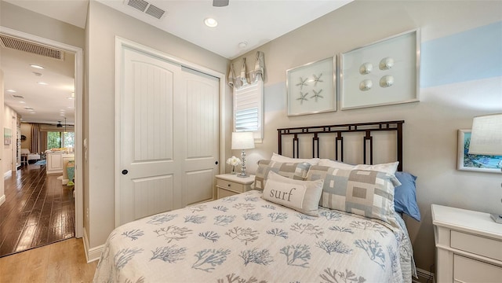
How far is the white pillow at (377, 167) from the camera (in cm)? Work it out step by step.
Endpoints: (354, 168), (398, 165)
Actual size ~ 36.3 cm
Size in pixels = sqrt((398 - 354)**2 + (168 - 165)**2) = 44 px
Focal length ~ 190 px
Distance from the camera = focal length * actual size / size in pixels = 190 * 36.3 / 44 = 156.7 cm
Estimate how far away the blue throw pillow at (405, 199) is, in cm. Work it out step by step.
Endpoints: (403, 171), (408, 215)
Actual size ~ 34.2 cm
Size in pixels = sqrt((408 - 403)**2 + (215 - 171)**2) = 44 px
Distance from the camera = focal length * actual size / size in pixels = 190 * 34.2 / 44 = 147.7 cm
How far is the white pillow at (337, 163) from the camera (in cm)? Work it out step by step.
Endpoints: (318, 161), (355, 167)
Actual size ~ 35.1 cm
Size in pixels = sqrt((355 - 318)**2 + (167 - 161)**2) = 37 px
Distance from the camera = focal length * actual size / size in pixels = 190 * 35.1 / 37 = 180.2 cm
